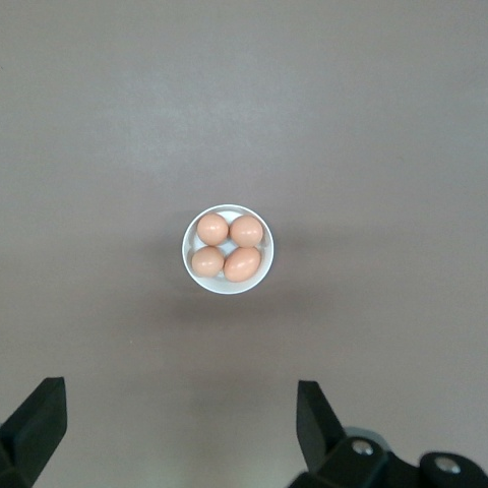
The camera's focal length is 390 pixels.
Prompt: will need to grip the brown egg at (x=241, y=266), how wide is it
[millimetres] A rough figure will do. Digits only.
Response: 54

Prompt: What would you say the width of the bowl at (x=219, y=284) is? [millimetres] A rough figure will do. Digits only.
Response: 121

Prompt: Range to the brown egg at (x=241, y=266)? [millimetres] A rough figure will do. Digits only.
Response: 508

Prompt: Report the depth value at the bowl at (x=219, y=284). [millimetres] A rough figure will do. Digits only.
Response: 534

